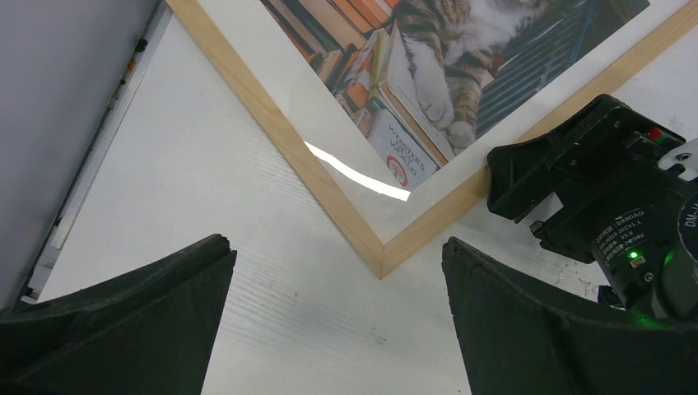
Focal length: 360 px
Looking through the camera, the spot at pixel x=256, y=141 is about 31.6 cm away.
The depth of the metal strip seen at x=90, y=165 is 31.3 cm.
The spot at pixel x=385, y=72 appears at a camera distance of 32.1 cm.
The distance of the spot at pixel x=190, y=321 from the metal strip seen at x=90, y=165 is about 28.0 cm.
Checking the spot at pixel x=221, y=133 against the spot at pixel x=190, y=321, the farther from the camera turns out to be the spot at pixel x=221, y=133.
